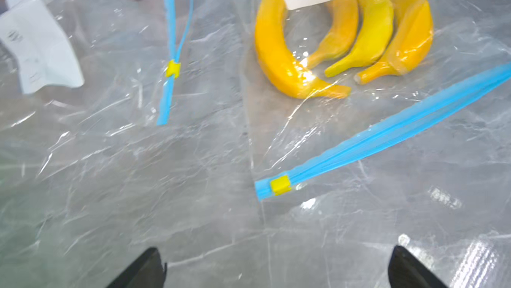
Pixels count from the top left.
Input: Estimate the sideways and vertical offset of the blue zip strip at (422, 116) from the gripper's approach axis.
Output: Right by 14.0 centimetres, down by 2.3 centimetres
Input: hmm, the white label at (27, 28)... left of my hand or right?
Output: Left
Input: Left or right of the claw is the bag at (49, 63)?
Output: Left
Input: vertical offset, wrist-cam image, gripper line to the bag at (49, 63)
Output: Up by 1.5 centimetres
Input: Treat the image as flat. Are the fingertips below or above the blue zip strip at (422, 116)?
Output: Below
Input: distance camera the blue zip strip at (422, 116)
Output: About 24.5 centimetres
